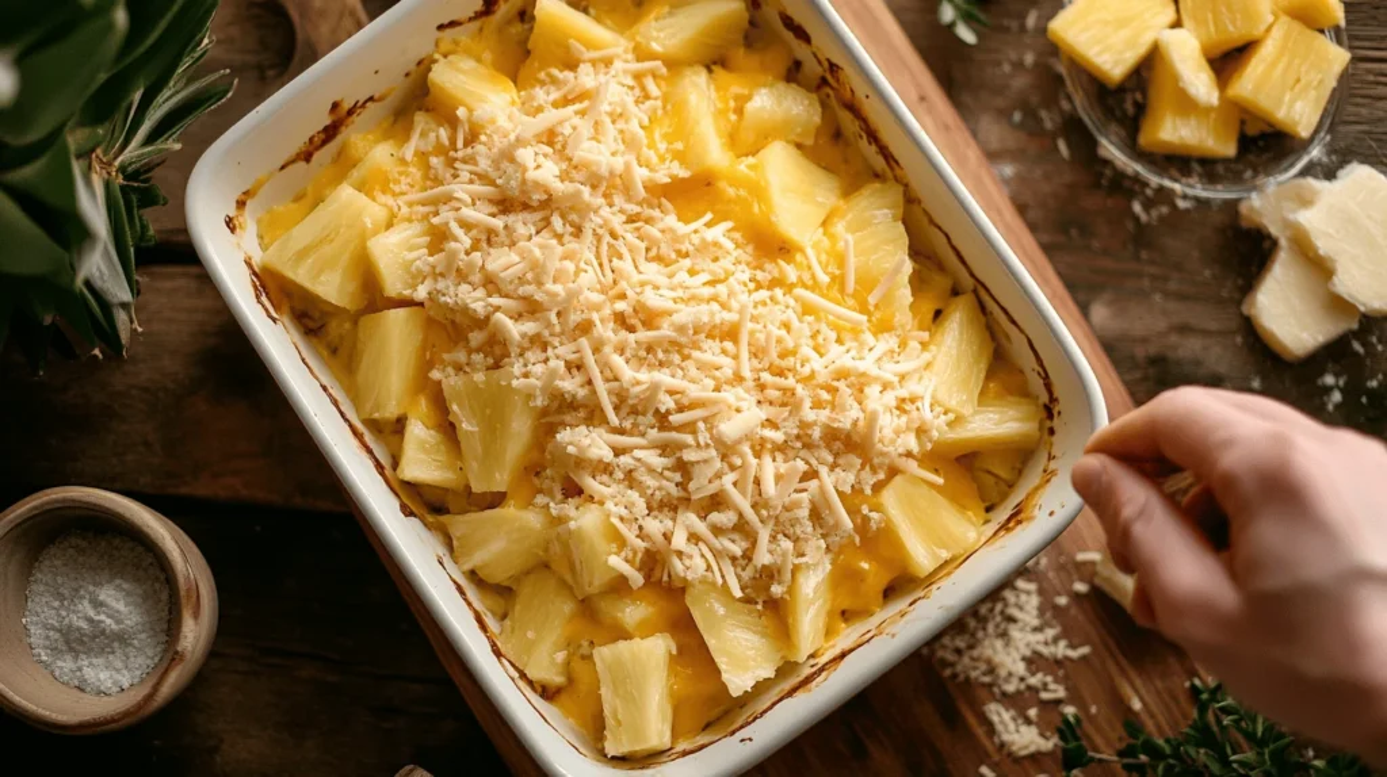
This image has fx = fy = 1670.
the green herb sprig at [1208, 743] / the block of white cheese at [1296, 305] distance: 18.6 centimeters.
additional distance the glass bowl at [1185, 171] beyond the pineapple chunk at [875, 251]: 8.8 centimeters.
camera depth of the block of white cheese at [1296, 305]: 66.0 centimeters.
dist the spot at [484, 324] to the glass bowl at [1185, 171]: 29.7 centimeters.
the green herb sprig at [1208, 743] depth value: 58.0 centimeters.
3D distance between the pineapple chunk at [875, 251] and the spot at [944, 469]: 8.1 centimeters.
